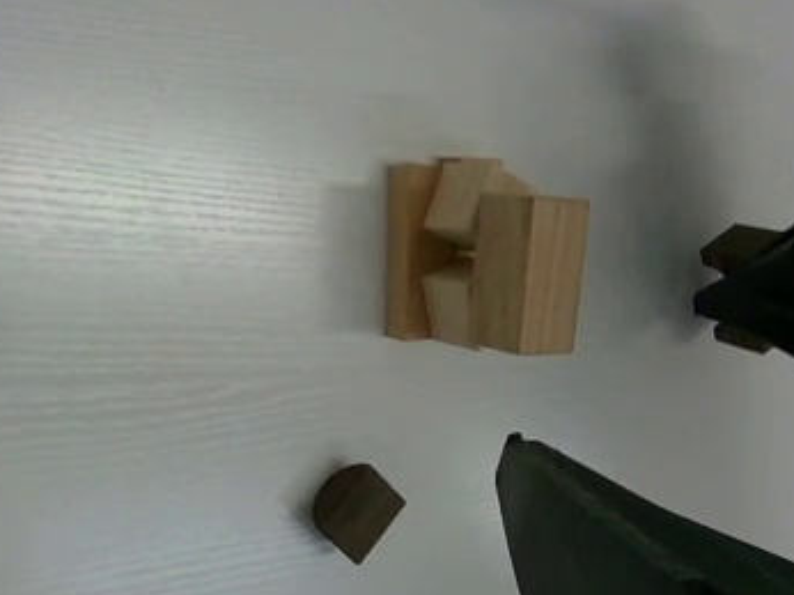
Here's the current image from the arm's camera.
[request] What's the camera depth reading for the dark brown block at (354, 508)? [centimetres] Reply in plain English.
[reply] The image puts the dark brown block at (354, 508) at a depth of 38.1 centimetres.
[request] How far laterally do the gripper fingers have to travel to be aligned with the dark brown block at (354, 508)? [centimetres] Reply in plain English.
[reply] For the fingers to line up with the dark brown block at (354, 508), the hand should shift 4.4 centimetres right.
